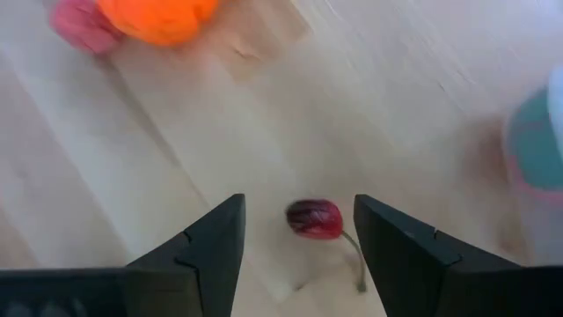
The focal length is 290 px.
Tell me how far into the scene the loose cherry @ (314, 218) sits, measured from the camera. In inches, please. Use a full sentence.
From the lens, the loose cherry @ (314, 218) is about 4.3 inches away.
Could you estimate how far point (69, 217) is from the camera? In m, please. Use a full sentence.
In this image, the depth of point (69, 217) is roughly 0.142 meters.
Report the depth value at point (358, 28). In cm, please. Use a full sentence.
Along the camera's viewing axis, point (358, 28) is 12.9 centimeters out.
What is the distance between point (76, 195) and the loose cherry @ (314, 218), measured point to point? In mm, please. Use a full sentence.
The direct distance between point (76, 195) and the loose cherry @ (314, 218) works out to 118 millimeters.
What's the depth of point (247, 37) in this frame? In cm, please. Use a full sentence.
The camera is separated from point (247, 37) by 13.5 centimeters.
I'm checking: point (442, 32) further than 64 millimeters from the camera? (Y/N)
Y
